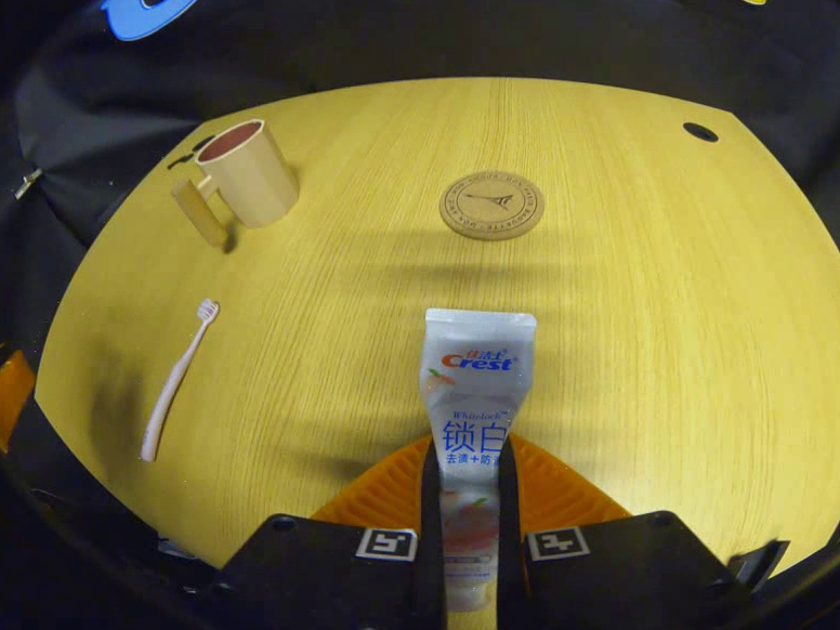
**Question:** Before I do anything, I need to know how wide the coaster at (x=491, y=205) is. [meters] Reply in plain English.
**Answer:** Width-wise, the coaster at (x=491, y=205) comes in at 0.094 meters.

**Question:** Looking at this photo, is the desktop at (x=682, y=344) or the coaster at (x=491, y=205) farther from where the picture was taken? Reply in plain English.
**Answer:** Given the desktop at (x=682, y=344) and the coaster at (x=491, y=205), the farther one from the lens is the coaster.

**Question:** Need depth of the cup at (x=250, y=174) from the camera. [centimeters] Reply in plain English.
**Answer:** The distance from the camera to the cup at (x=250, y=174) is 26.9 centimeters.

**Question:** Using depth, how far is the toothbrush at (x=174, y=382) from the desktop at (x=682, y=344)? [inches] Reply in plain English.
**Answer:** The Euclidean distance from the toothbrush at (x=174, y=382) to the desktop at (x=682, y=344) measures 16.1 inches.

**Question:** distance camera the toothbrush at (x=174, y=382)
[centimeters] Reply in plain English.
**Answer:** The distance between the lens and the toothbrush at (x=174, y=382) is 21.7 centimeters.

